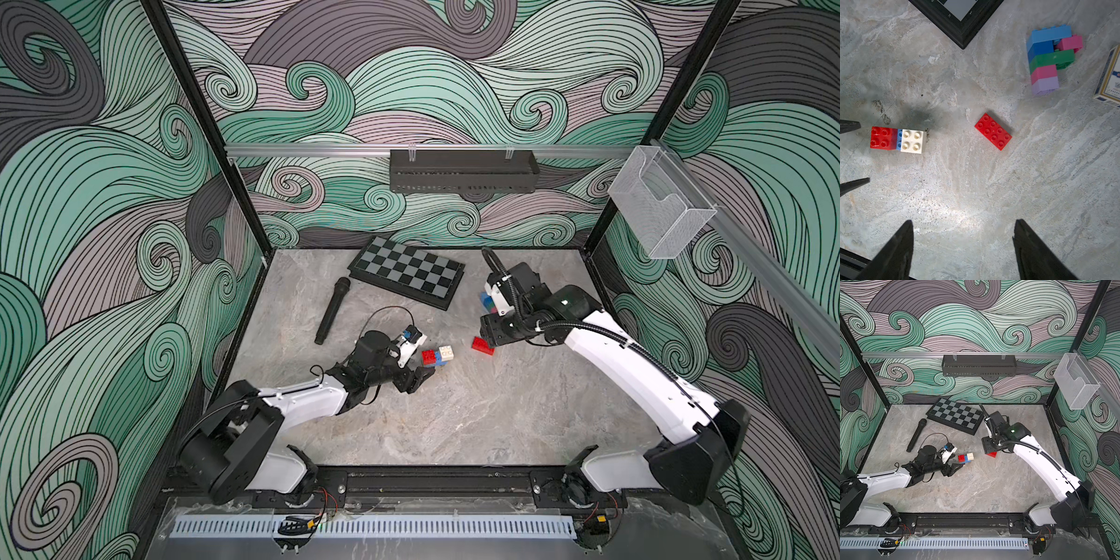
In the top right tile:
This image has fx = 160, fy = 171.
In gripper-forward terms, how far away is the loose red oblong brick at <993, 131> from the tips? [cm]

19.3 cm

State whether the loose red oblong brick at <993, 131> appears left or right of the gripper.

Right

